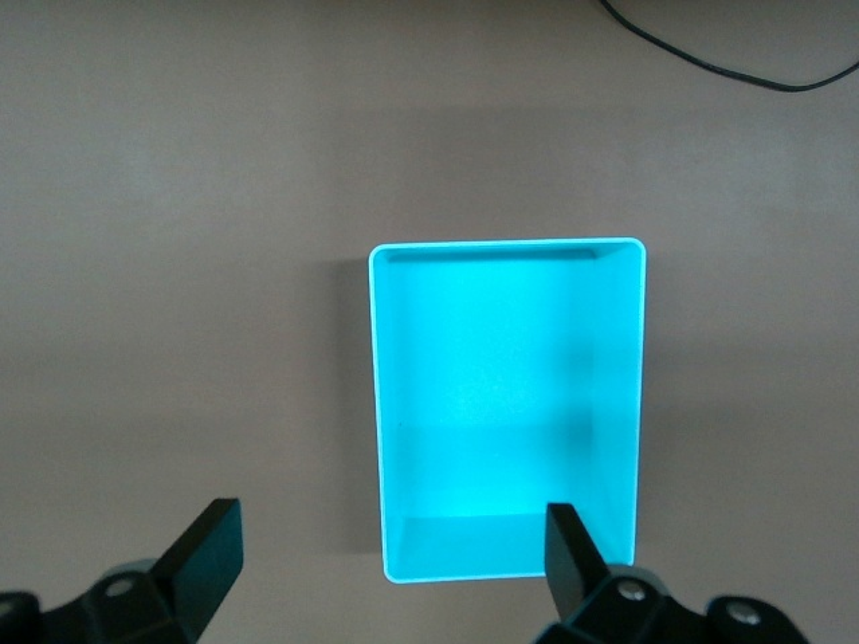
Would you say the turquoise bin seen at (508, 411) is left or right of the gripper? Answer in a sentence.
Relative to my fingers, the turquoise bin seen at (508, 411) is on my right.
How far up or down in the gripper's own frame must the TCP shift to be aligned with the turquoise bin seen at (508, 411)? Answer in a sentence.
In the gripper frame, the vertical correction needed to align with the turquoise bin seen at (508, 411) is 3.1 in down.
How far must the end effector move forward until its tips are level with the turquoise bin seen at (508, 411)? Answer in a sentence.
The approach depth from the fingertips to the turquoise bin seen at (508, 411) is about 15.3 in.
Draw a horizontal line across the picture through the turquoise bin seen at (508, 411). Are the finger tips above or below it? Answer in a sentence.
The finger tips appear below the turquoise bin seen at (508, 411) in the picture.
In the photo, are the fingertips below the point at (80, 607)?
No.
